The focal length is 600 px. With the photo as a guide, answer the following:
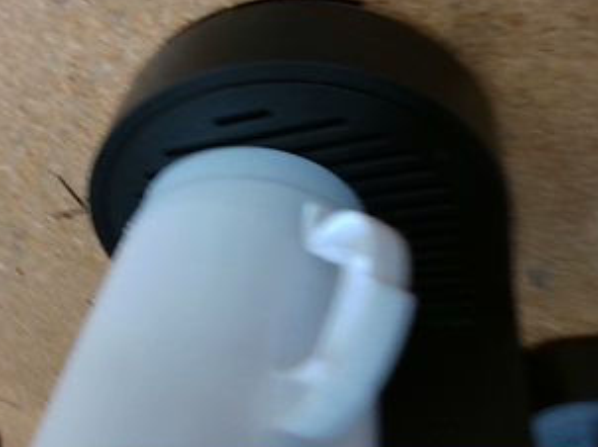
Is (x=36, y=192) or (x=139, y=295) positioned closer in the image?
(x=139, y=295)

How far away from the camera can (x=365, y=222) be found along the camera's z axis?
0.331ft

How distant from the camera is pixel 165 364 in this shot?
11.6cm

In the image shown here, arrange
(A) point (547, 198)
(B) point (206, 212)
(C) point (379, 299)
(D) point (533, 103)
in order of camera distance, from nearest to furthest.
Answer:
(C) point (379, 299)
(B) point (206, 212)
(D) point (533, 103)
(A) point (547, 198)

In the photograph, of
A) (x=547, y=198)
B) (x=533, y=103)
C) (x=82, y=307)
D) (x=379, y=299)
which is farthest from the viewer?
(x=82, y=307)

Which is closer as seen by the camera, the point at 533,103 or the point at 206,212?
the point at 206,212

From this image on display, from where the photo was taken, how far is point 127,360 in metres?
0.119

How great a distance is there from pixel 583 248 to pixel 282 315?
13.4 centimetres

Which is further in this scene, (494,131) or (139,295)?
(494,131)

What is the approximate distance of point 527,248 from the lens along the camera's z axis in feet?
0.700

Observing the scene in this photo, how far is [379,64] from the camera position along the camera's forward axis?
0.134 metres

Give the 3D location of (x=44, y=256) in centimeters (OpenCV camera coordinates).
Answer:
(-10.0, 1.3, 24.1)

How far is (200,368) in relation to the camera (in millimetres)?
114

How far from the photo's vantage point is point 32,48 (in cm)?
16.9

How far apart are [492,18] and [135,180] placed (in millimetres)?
100

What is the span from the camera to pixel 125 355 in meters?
0.120

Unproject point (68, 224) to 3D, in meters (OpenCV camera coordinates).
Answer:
(-0.084, 0.000, 0.225)

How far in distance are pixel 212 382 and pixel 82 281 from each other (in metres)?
0.157

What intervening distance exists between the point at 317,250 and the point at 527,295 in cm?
14.6

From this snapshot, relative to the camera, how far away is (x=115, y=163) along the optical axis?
0.158 m

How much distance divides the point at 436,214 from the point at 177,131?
0.232 feet

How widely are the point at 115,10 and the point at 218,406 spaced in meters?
0.105

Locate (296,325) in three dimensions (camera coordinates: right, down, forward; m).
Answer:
(-0.001, 0.021, 0.125)
